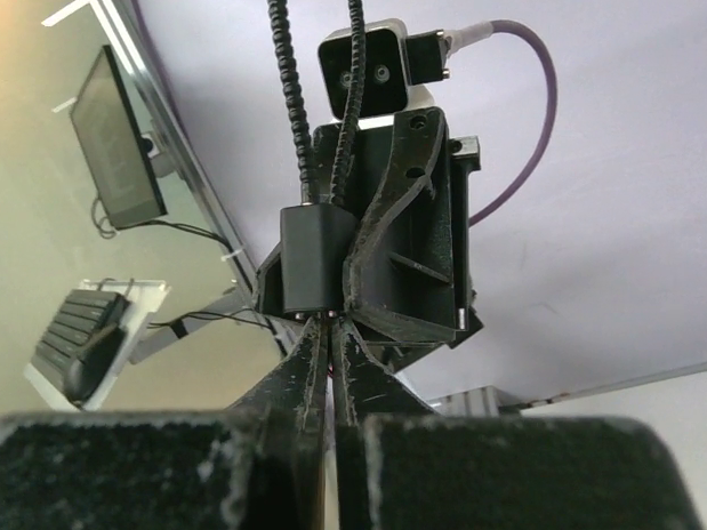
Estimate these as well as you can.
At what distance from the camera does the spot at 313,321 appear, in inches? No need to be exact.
About 5 in.
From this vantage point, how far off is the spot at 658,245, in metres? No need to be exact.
I'd estimate 0.70 m.
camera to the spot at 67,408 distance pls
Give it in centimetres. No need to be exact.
I'd estimate 56 cm.
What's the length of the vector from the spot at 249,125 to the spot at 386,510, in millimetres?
Straight line: 734 mm.
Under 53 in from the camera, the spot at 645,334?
Yes.
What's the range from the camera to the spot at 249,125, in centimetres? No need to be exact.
Roughly 71 cm.
